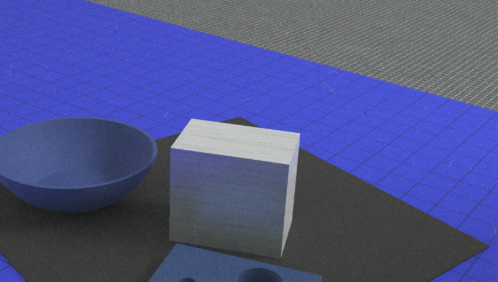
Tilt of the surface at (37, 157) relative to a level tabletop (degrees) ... 46
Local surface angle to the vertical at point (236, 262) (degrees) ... 90
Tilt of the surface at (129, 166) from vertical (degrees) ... 46
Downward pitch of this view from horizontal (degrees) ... 25
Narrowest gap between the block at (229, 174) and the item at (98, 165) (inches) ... 1.0
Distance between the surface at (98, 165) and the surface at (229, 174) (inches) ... 6.0
